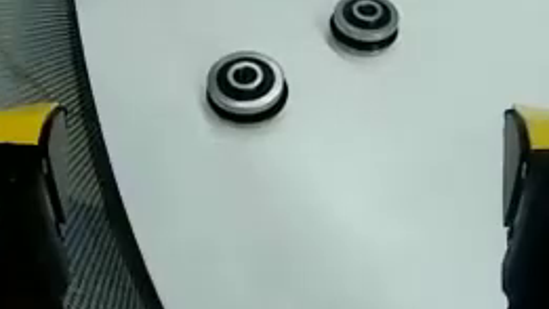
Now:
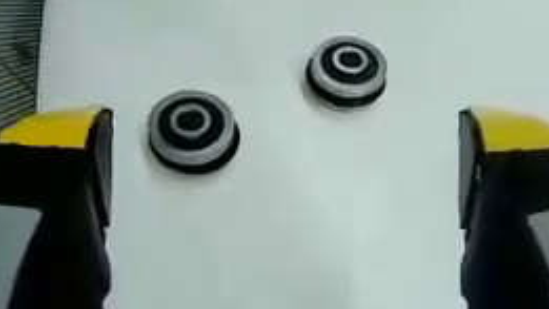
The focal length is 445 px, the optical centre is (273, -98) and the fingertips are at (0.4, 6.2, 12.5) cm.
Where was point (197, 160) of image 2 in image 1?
[254, 109]
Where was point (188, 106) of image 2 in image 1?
[241, 64]
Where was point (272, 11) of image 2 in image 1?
out of view
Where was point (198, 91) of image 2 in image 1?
[248, 51]
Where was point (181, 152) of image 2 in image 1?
[240, 103]
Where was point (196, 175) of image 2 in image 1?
[253, 124]
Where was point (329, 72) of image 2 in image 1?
[350, 21]
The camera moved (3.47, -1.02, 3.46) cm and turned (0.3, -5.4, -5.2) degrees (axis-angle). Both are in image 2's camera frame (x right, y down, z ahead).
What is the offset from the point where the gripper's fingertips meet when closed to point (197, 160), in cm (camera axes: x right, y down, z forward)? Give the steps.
Match in image 1: (254, 109)
Lens distortion: too large to triangulate
Depth ≈ 17.3 cm
Right of the camera ≈ -3.4 cm
Down from the camera ≈ 11.5 cm
Offset = (right, down, depth) − fingertips = (-3.4, 11.5, 17.3) − (0.4, 6.2, 12.5) = (-3.8, 5.3, 4.8) cm
Between the fingers? no
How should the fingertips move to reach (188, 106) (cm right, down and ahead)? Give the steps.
Match in image 1: (241, 64)
Lens distortion: large, but it has little effect on this depth
With the camera's turn undone = (241, 64) rotated by (-0.3, 5.4, 5.2) degrees = (268, 64)
Disparity in x = 268 − 188 = 80 px
Pixels from centre = 268 − 273 = -5 px
Depth = (focal length × move right − pixels from centre × move ahead) ÷ disparity = (445 × 3.47 − (-5) × 3.46) ÷ 80 = (1544.15 − (-17.3)) ÷ 80 = 1561.45 ÷ 80 = 19.5 cm
Right of the camera ≈ -4.1 cm
Down from the camera ≈ 9.8 cm
Offset = (right, down, depth) − fingertips = (-4.1, 9.8, 19.5) − (0.4, 6.2, 12.5) = (-4.5, 3.6, 7.0) cm
Between the fingers? no
